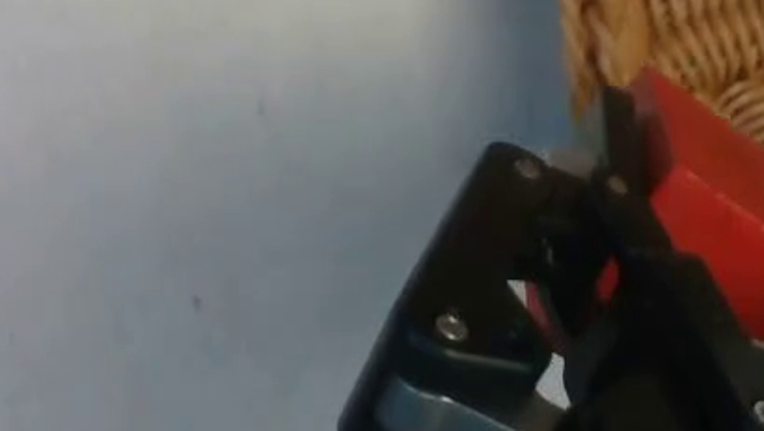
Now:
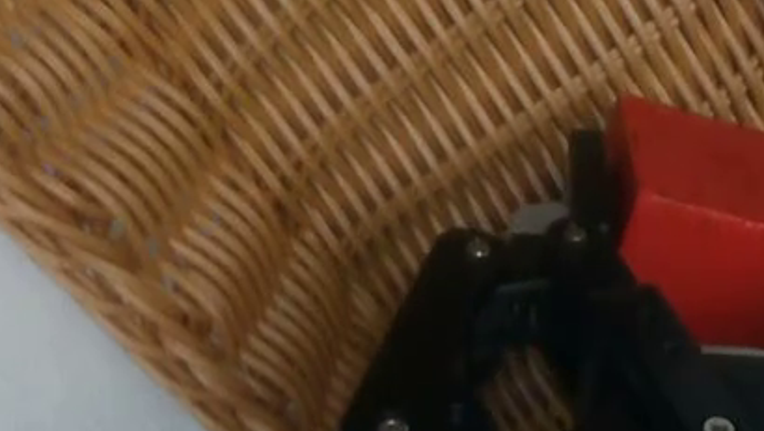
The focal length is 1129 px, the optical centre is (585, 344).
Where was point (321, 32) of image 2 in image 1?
out of view
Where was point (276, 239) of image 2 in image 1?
out of view
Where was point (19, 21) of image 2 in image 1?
out of view
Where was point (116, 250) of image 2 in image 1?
out of view
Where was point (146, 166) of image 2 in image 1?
out of view
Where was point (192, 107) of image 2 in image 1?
out of view
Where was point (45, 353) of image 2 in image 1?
out of view
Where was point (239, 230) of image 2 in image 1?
out of view
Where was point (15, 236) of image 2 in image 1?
out of view
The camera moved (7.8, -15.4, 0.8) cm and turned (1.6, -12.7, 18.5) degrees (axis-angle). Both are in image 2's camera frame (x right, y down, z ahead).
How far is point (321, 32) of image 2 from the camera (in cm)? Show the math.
Same point in image 1: out of view, so can't triangulate
Depth by eye ≈ 26.3 cm
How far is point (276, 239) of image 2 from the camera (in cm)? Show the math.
Same point in image 1: out of view, so can't triangulate
Depth by eye ≈ 26.9 cm
